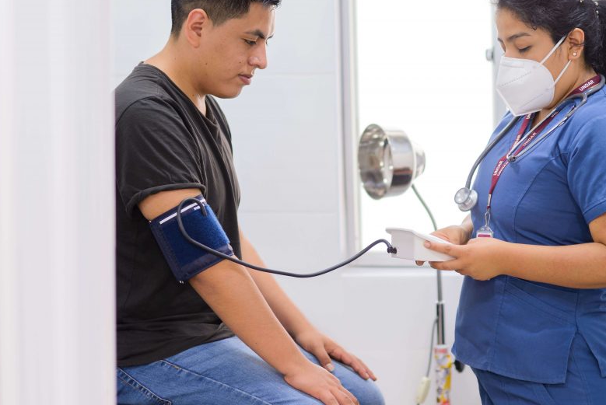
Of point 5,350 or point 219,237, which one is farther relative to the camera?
point 219,237

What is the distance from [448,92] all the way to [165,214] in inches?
56.1

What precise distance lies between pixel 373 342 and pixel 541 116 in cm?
116

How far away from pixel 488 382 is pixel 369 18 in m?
1.39

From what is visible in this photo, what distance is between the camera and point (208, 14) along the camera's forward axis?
1.56 meters

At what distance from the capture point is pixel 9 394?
593 millimetres

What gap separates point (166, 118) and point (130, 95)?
0.09m

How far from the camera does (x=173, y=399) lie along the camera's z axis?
1444 millimetres

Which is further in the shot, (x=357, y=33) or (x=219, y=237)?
(x=357, y=33)

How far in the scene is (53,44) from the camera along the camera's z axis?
0.58 meters

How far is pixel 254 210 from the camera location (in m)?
2.50

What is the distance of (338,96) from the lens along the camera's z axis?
2.44m

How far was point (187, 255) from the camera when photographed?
1.36 metres

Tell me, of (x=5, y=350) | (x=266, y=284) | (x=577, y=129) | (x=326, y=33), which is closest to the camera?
(x=5, y=350)

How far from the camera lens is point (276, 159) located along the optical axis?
2472mm

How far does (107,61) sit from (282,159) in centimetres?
186

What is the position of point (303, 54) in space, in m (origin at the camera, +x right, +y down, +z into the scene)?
(0.00, -0.47, 2.42)

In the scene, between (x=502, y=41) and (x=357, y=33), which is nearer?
(x=502, y=41)

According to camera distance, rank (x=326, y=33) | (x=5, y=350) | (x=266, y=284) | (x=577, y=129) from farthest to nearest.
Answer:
(x=326, y=33) > (x=266, y=284) > (x=577, y=129) > (x=5, y=350)

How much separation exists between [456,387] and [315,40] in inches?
46.8

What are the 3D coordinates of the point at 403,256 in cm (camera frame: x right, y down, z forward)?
(18, 10, 141)

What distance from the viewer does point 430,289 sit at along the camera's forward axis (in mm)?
2445

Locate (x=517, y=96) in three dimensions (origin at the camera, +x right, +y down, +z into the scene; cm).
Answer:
(42, -21, 150)
